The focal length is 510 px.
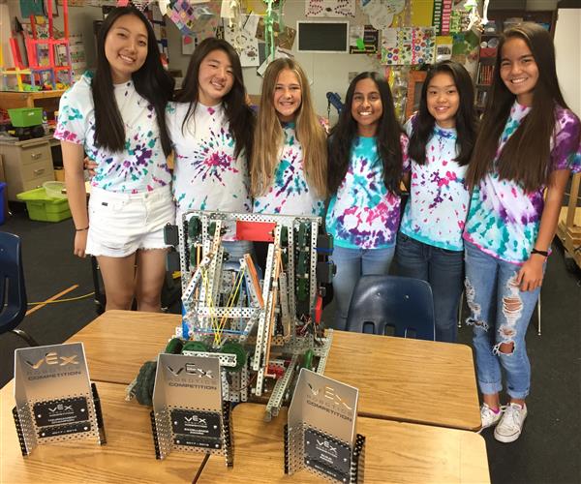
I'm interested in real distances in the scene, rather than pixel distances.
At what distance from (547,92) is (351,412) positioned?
1.33 m

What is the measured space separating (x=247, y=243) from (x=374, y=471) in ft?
3.68

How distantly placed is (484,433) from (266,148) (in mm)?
1508

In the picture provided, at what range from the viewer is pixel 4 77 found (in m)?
5.21

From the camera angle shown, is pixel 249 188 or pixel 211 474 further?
pixel 249 188

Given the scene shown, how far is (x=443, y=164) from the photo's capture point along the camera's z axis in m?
2.00

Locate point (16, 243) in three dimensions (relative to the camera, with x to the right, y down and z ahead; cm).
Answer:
(-121, 1, 227)

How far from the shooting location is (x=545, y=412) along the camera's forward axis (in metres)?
2.33

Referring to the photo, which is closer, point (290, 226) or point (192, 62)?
point (290, 226)

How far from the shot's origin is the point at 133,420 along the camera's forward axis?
4.23ft

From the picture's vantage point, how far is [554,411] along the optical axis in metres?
2.34

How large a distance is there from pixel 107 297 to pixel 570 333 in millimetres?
2596

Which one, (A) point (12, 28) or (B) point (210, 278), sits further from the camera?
(A) point (12, 28)

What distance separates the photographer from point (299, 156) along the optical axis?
6.80 feet

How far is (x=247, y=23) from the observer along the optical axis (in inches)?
220

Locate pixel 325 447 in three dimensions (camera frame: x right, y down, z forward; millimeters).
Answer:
(74, 431, 1071)

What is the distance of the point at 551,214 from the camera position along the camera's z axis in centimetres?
178

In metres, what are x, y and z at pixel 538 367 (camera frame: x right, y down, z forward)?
(1.31, 0.66, 2.70)

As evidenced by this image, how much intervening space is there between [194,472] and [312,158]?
128cm

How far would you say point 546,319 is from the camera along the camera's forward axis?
3180 millimetres

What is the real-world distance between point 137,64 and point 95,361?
1.15 m

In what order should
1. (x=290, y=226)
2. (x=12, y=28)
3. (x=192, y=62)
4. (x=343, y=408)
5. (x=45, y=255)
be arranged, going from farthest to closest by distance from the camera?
(x=12, y=28), (x=45, y=255), (x=192, y=62), (x=290, y=226), (x=343, y=408)

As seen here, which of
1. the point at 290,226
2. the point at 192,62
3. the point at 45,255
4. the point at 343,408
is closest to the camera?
the point at 343,408
